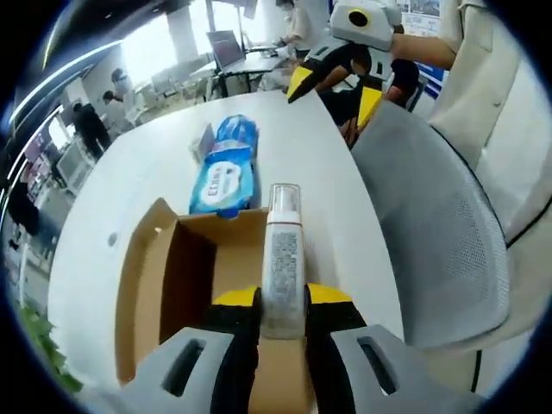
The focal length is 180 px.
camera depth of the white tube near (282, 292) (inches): 4.0
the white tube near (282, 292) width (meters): 0.027
